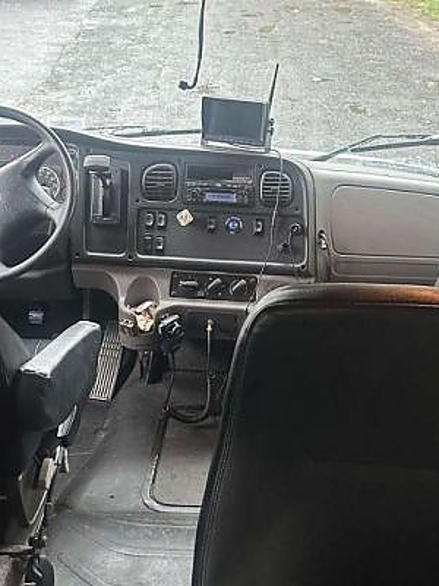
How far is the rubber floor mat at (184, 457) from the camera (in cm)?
231.6
